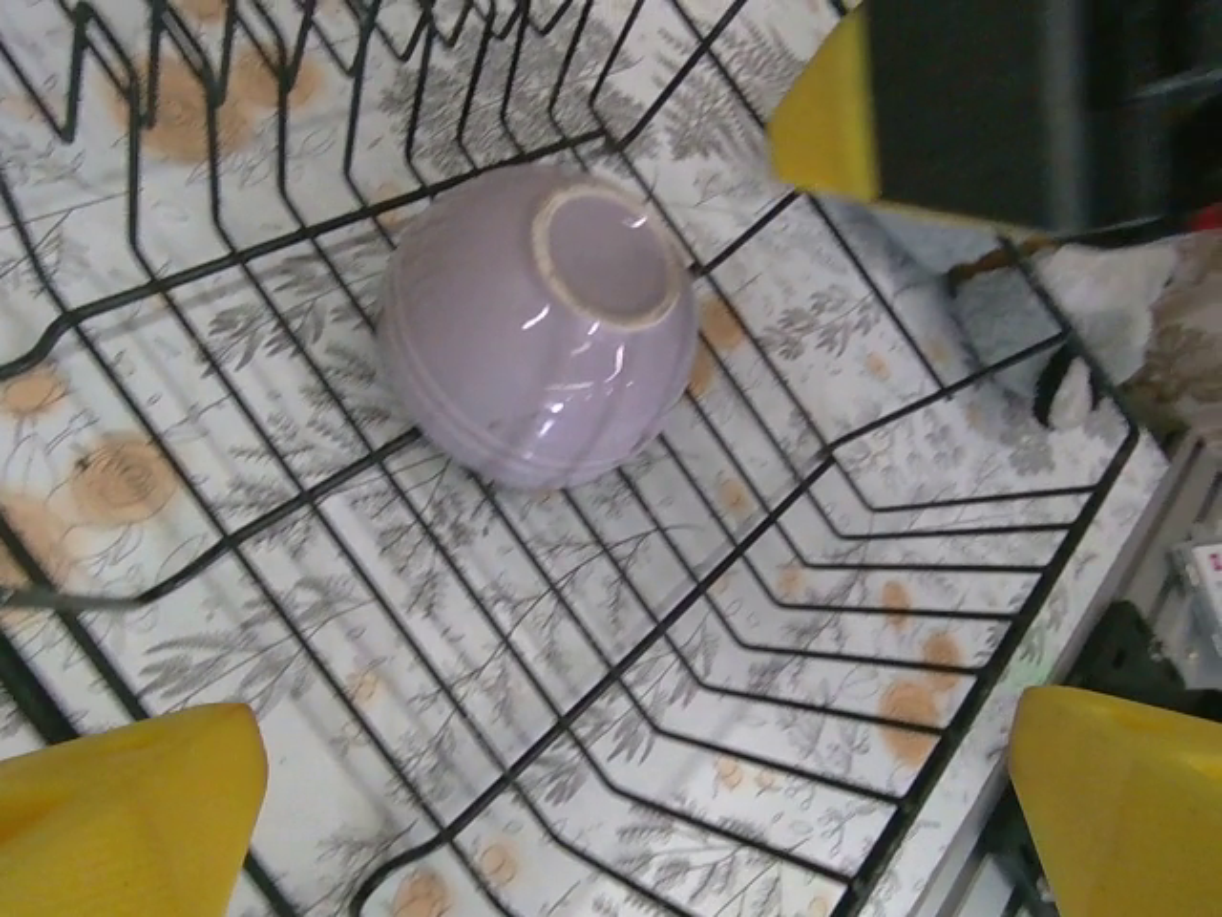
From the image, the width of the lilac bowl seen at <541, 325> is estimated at 4.1 inches.
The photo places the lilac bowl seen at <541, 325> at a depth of 8.5 inches.
